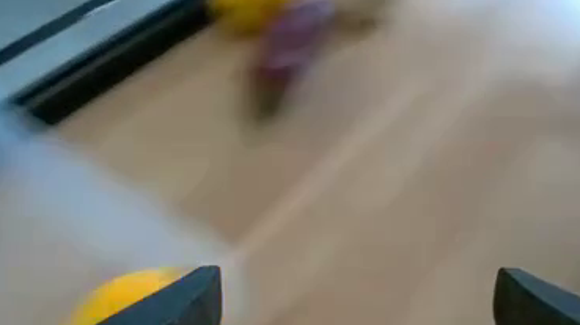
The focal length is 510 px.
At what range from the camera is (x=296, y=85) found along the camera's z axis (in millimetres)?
354

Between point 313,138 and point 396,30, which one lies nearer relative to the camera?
point 313,138

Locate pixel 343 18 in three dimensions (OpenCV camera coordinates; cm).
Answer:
(4.2, -11.2, 40.4)

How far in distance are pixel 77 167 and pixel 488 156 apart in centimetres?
24.9

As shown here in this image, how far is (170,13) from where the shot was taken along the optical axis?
375 mm

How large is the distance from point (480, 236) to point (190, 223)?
0.160m

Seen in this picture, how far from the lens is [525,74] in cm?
36.5

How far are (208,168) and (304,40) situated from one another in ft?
0.352

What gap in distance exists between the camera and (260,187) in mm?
297

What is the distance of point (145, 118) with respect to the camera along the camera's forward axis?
0.331 m

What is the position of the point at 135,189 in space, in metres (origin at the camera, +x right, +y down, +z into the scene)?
(-0.088, 0.016, 0.295)

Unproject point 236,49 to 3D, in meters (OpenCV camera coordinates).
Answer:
(-0.038, -0.081, 0.377)

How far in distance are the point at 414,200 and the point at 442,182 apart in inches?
0.90

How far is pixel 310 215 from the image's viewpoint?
28.4 cm

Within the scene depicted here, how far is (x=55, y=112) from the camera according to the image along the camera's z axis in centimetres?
32.4

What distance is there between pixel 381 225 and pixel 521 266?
0.078 meters

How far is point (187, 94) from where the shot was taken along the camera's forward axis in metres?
0.346

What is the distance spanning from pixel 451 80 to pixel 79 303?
10.85 inches

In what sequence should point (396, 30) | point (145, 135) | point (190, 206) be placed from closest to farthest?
point (190, 206)
point (145, 135)
point (396, 30)

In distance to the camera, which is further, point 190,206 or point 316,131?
point 316,131

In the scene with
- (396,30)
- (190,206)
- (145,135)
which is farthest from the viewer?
(396,30)

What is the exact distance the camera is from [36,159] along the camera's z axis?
0.308m

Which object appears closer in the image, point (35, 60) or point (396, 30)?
point (35, 60)
